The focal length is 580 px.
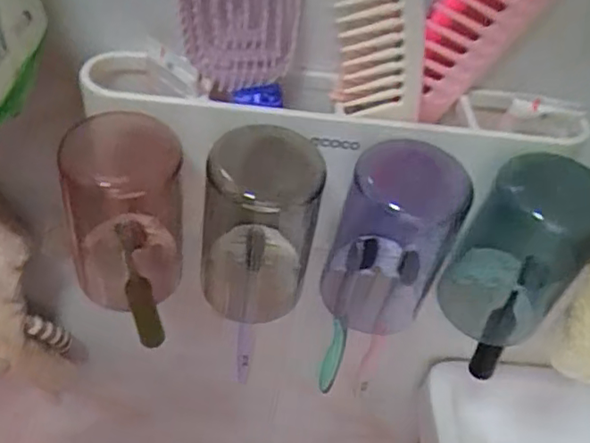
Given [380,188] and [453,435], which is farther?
[453,435]

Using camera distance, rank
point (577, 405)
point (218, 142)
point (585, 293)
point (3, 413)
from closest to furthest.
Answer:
point (585, 293), point (218, 142), point (577, 405), point (3, 413)

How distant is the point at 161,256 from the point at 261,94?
0.13m

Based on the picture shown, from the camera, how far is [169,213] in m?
0.36

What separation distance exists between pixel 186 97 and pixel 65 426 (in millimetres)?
600

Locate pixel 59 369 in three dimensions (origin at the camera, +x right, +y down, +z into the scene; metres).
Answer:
(-0.242, 0.151, 0.580)

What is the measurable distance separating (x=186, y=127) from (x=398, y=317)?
18.1 centimetres

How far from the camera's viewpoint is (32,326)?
0.52 meters

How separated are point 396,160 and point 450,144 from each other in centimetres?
4.7

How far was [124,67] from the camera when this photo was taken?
1.194ft

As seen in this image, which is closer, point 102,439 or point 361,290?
point 361,290

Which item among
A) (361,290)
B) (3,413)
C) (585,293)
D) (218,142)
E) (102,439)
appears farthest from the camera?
(102,439)

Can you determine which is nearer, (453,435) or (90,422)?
(453,435)

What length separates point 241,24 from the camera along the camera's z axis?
13.31 inches

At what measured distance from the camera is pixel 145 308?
1.307ft

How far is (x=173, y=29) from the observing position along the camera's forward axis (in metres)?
0.36

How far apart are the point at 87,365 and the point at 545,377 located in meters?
0.48

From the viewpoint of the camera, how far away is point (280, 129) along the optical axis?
13.18 inches

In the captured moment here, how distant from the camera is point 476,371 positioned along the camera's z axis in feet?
1.49

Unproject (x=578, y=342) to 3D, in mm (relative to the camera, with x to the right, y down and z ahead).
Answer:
(145, 62, 306)

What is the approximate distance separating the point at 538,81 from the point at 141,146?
24.9cm

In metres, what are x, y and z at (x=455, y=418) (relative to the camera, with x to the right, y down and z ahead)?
(0.168, 0.207, 0.619)

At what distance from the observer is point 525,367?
599 mm
